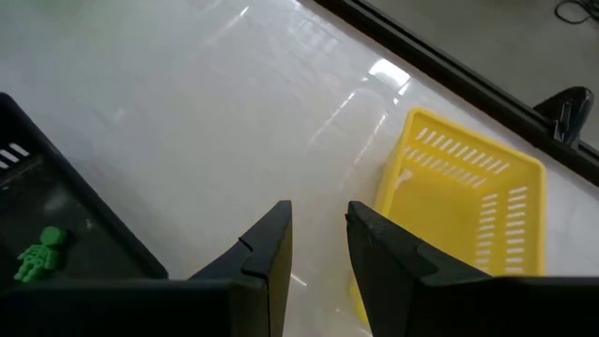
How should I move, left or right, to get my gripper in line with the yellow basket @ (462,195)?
Right
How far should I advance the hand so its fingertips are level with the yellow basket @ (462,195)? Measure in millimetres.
Approx. 143 millimetres
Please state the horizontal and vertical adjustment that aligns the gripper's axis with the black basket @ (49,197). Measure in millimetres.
183 millimetres to the left, 39 millimetres down
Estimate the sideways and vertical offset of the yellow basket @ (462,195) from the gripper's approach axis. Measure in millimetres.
133 millimetres to the right, 61 millimetres down
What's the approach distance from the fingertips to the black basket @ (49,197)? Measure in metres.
Approx. 0.091 metres
